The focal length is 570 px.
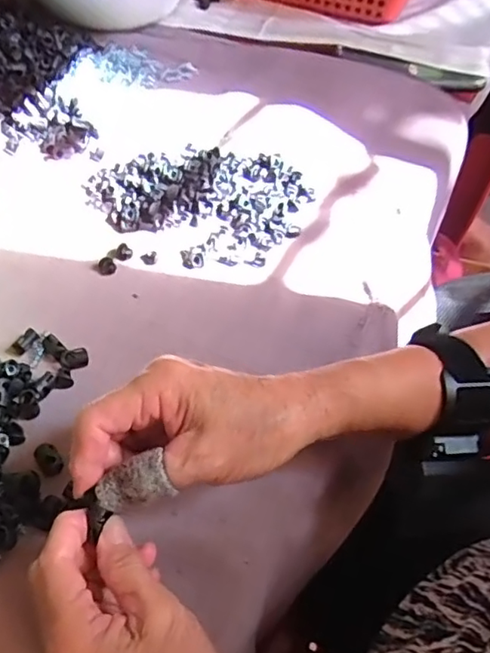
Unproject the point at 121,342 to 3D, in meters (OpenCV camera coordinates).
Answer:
(-0.094, 0.014, 0.423)

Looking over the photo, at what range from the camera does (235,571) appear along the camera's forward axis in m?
0.31

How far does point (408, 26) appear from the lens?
84.8cm

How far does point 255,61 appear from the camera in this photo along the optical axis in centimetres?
71.4

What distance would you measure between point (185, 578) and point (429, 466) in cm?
15.2

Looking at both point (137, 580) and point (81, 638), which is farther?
point (137, 580)

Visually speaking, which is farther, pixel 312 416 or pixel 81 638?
pixel 312 416

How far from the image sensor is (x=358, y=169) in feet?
1.90

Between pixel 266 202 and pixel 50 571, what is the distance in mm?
384

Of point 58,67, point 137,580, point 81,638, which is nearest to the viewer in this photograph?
point 81,638

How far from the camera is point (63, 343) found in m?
0.41

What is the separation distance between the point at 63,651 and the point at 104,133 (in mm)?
505

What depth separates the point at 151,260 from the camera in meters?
0.48

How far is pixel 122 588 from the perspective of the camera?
24.9cm

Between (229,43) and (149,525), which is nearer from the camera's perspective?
(149,525)

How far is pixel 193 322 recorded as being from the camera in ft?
1.47

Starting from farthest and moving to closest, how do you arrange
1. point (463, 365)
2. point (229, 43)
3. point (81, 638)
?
1. point (229, 43)
2. point (463, 365)
3. point (81, 638)

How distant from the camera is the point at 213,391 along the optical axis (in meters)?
0.28

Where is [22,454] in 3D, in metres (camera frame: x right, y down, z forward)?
(-0.144, 0.083, 0.346)

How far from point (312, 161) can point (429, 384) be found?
312 millimetres

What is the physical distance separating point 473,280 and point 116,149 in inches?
19.64

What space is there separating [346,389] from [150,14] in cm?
65.1

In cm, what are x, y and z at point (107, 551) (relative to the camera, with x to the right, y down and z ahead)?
(-6.7, 11.0, 26.0)
